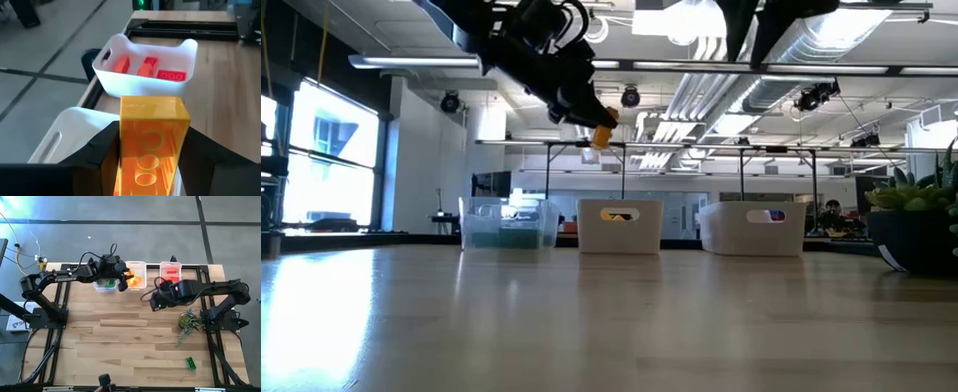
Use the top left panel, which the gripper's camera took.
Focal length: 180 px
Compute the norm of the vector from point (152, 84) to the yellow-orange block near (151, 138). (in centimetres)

They're about 24.4 centimetres apart.

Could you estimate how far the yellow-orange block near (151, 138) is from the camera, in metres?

Approximately 0.084 metres.

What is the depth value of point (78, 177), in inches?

It's roughly 1.4 inches from the lens.

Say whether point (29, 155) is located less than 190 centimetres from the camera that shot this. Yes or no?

yes

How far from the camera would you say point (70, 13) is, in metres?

It's about 2.978 metres away.

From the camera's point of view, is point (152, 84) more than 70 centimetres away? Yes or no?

no

